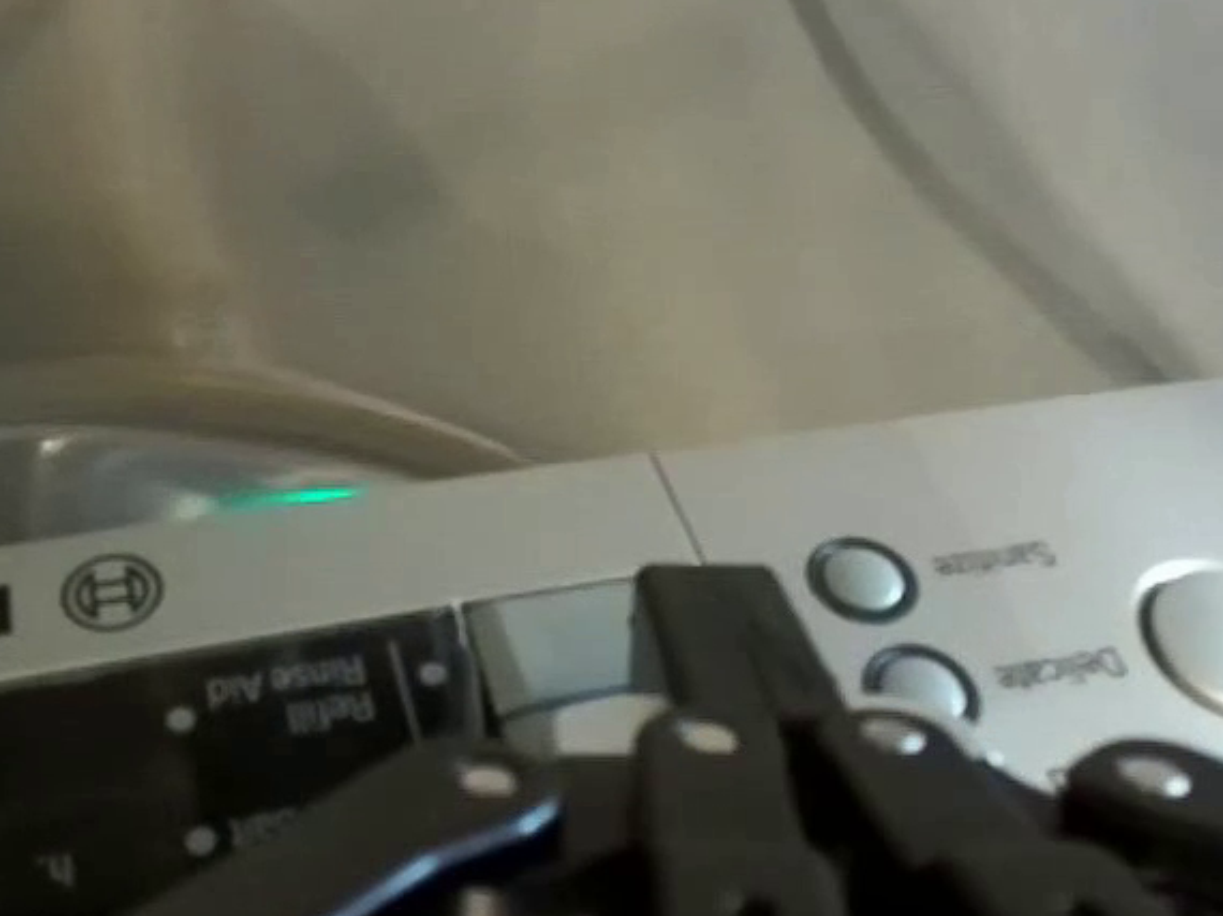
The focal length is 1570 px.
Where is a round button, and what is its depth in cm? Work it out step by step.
Pixel: (863, 578)
Edges: (812, 555), (910, 604)
Size in pixels = sqrt((910 - 812)^2 + (604 - 555)^2) = 110 px
True size: about 1.3 cm
Depth = focal length * true size / size in pixels = 1570 * 1.3 / 110 = 18.6 cm
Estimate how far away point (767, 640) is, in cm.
15.0
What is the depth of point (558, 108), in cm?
30.5
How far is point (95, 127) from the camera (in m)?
0.30
